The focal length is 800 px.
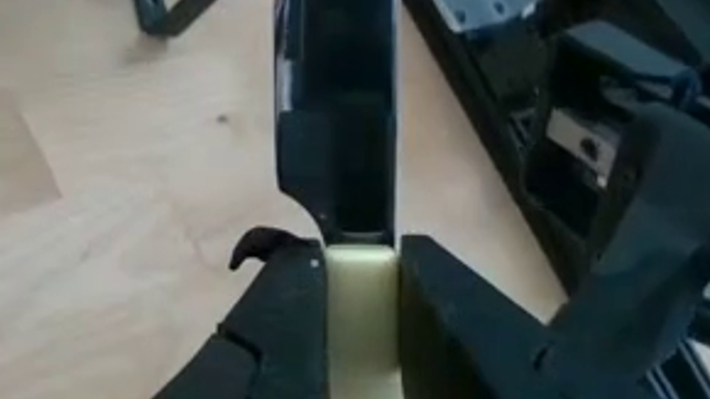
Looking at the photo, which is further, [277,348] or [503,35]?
[503,35]

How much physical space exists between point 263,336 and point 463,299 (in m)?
0.02

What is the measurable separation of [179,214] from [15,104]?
80mm

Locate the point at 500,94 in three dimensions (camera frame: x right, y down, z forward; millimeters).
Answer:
(91, -67, 503)

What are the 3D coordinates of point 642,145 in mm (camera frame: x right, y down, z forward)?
(63, -12, 181)

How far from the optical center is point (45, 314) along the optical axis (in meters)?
0.27

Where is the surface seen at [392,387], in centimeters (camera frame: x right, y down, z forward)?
(0.4, 2.2, 9.7)

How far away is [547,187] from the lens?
0.23 metres

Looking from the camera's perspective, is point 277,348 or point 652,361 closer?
point 277,348

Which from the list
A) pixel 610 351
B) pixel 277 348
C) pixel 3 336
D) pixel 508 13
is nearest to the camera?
pixel 277 348

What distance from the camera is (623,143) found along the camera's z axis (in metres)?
0.19

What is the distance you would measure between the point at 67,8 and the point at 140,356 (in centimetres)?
15.1

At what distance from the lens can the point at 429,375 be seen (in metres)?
0.09

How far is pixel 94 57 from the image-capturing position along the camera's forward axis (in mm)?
329

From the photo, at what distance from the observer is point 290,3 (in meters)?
0.09

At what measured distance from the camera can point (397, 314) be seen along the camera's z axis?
97 mm

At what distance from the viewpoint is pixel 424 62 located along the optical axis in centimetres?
50.2

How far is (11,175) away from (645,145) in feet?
0.71

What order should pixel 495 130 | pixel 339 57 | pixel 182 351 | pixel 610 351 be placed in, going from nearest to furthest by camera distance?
pixel 339 57, pixel 610 351, pixel 182 351, pixel 495 130

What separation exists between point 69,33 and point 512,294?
0.28 m

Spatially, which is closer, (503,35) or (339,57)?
(339,57)

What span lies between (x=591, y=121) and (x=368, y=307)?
0.14 m

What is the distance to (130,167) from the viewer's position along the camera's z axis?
0.32m
